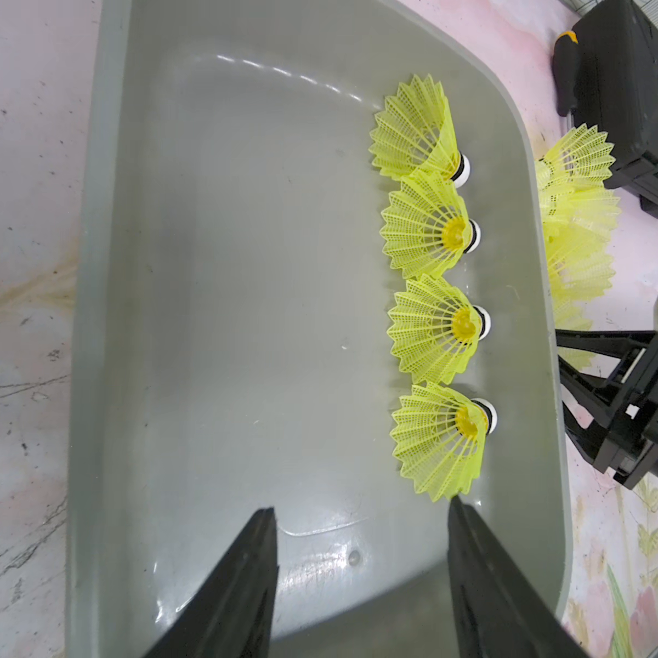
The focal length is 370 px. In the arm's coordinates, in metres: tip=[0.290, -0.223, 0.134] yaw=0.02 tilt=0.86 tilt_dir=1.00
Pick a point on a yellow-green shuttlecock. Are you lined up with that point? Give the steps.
Yellow-green shuttlecock: at (446, 423)
Going straight down, the gripper lands at: (242, 467)
Gap right in the image ≈ 0.136 m
Gap up in the image ≈ 0.017 m
Image right, in the arm's axes = (cos(yaw), sin(yaw)) = (cos(0.02), sin(0.02)) = (1.000, 0.020)
Image up, in the arm's axes = (-sin(yaw), cos(yaw)) = (-0.020, 1.000)
Move = gap right × image right + gap up × image up = 0.136 × (1.000, 0.020) + 0.017 × (-0.020, 1.000) = (0.136, 0.020) m
Target = tip + move = (0.290, -0.223) + (0.136, 0.020) = (0.426, -0.203) m
Length of the move = √(0.136² + 0.020²) = 0.137 m
Lined up (within 0.02 m)? 0.137 ≥ 0.02, so no
